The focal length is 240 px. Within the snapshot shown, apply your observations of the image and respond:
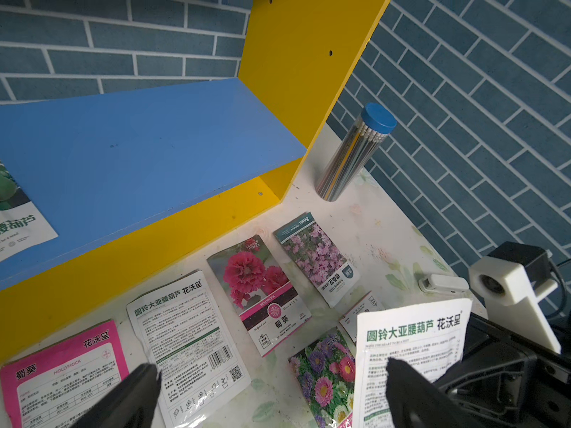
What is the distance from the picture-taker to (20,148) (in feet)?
0.766

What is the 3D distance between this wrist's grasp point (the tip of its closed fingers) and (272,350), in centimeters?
30.0

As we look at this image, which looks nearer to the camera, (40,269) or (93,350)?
(40,269)

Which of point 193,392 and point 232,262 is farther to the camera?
point 232,262

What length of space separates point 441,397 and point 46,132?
1.261 feet

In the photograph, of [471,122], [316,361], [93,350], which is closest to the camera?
[93,350]

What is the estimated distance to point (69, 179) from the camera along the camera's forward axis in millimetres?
236

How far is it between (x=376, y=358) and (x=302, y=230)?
0.337 metres

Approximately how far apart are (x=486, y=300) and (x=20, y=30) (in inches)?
24.84

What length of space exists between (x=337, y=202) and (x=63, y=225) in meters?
0.523

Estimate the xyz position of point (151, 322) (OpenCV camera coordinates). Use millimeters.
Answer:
(-186, 140, 313)

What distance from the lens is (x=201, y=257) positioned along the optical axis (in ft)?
1.301

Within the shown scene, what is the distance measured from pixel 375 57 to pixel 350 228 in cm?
45.8

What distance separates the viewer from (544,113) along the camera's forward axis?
0.501 metres

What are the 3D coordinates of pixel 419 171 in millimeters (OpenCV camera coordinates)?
(363, -105, 687)

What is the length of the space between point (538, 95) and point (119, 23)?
75.2 cm

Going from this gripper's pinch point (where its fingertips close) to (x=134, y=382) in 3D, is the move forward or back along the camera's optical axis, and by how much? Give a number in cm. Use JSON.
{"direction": "back", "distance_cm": 1.8}

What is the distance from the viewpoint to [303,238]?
496 millimetres

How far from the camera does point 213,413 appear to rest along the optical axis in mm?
287

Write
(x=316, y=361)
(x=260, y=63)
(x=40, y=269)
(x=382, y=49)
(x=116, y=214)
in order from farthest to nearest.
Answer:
(x=382, y=49), (x=260, y=63), (x=316, y=361), (x=116, y=214), (x=40, y=269)

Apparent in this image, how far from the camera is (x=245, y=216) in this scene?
46.8 centimetres

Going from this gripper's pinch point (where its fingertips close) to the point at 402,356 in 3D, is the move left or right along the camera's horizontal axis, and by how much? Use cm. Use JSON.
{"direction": "right", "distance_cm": 9.7}

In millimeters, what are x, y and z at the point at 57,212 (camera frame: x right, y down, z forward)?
(-217, -2, 215)

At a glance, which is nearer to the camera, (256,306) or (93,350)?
(93,350)

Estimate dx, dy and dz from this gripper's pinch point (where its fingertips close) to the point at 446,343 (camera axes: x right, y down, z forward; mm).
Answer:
(142, 47, 114)

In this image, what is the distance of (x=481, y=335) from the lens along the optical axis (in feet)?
0.762

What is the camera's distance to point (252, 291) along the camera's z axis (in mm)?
397
